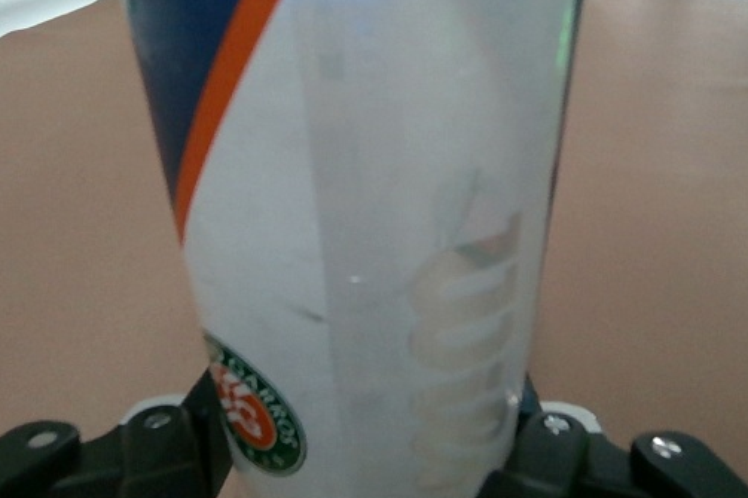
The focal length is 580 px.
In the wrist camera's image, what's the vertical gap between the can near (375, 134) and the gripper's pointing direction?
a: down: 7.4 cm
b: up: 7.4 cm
b: up: 7.4 cm
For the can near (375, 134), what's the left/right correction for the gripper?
Right: 0.6 cm.
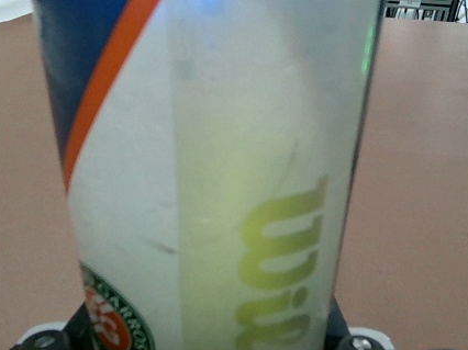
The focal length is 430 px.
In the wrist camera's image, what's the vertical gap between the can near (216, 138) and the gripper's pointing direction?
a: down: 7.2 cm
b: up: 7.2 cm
b: up: 7.2 cm
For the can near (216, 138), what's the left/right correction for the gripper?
Right: 0.6 cm.
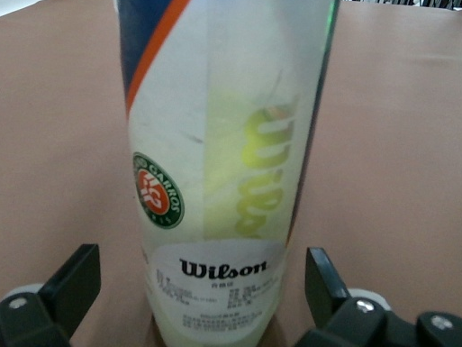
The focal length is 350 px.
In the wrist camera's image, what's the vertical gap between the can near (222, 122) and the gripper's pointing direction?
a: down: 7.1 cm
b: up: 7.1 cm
b: up: 7.1 cm
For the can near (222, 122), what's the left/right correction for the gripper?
Right: 1.0 cm.
